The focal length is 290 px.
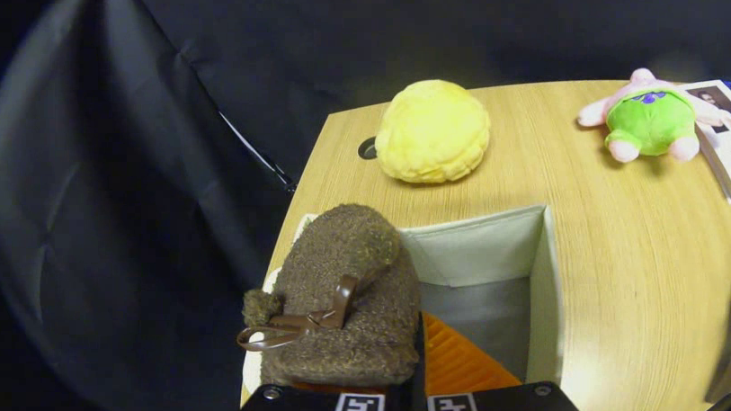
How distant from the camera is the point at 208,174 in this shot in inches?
27.72

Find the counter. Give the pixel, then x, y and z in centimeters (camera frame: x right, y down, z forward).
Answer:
[652,237], at (33.9, 5.1, 22.6)

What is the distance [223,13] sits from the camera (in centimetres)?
50.3

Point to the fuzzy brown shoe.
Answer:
(342, 300)

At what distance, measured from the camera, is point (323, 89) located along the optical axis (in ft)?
2.229

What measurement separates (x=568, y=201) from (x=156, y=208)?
2.736 feet

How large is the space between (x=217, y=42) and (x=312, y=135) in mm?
425

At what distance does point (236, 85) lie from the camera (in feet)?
2.254

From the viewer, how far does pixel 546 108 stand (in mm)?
410

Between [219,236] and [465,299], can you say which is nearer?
[465,299]

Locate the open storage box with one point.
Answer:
[544, 282]

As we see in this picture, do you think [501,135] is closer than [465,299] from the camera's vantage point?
No

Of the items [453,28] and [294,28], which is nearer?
[453,28]

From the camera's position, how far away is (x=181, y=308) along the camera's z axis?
612 millimetres

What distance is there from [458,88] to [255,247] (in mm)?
722

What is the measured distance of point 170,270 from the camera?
61.3cm

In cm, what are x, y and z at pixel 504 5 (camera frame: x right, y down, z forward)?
(23.6, -42.0, 37.2)

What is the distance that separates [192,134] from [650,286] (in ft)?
3.069

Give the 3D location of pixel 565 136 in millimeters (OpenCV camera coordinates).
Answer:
(301, -121, 364)

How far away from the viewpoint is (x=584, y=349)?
20.5 centimetres
